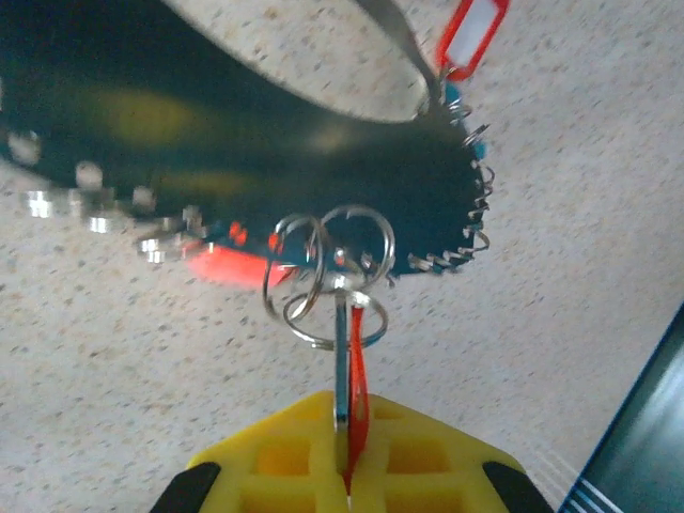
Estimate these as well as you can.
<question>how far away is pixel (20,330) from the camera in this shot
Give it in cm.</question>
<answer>14.9</answer>
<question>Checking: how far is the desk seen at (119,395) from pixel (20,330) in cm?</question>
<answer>4.8</answer>
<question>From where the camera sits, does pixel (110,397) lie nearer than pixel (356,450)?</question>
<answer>no</answer>
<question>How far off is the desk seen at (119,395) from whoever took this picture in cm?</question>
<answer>17.7</answer>
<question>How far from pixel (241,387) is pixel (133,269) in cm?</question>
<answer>8.2</answer>
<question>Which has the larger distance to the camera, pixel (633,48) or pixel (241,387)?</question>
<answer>pixel (633,48)</answer>
